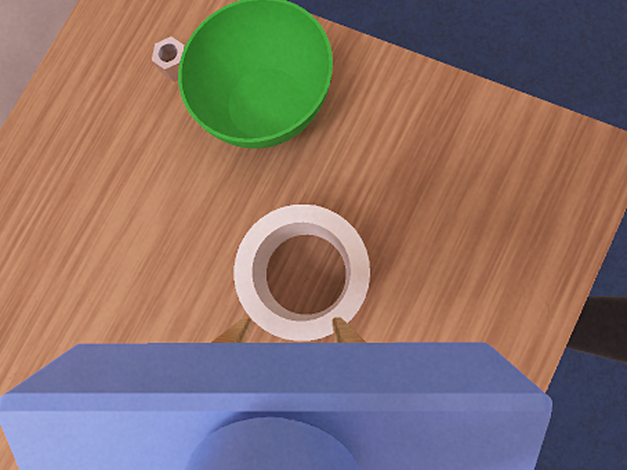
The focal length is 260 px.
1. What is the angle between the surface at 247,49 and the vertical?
~41 deg
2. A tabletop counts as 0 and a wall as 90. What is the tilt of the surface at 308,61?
~52 deg
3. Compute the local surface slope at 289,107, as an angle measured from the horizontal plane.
~0 deg
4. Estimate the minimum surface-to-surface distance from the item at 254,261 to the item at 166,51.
~195 millimeters
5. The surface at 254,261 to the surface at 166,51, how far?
~253 millimeters
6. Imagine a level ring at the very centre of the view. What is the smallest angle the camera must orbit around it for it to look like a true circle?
~12 deg
